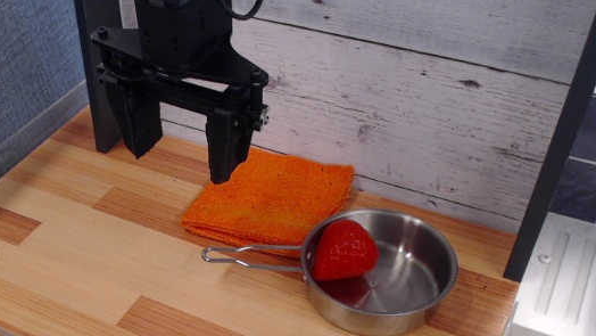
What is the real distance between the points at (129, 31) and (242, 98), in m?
0.08
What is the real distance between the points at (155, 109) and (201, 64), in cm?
6.3
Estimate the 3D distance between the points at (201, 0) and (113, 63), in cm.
6.7
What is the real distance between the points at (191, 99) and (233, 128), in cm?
3.0
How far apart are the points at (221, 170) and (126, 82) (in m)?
0.07
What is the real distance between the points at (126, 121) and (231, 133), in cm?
6.7
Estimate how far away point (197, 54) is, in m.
0.34
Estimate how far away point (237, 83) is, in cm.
33.4
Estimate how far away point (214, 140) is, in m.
0.36
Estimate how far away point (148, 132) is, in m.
0.40
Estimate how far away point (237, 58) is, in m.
0.35
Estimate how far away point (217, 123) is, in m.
0.35
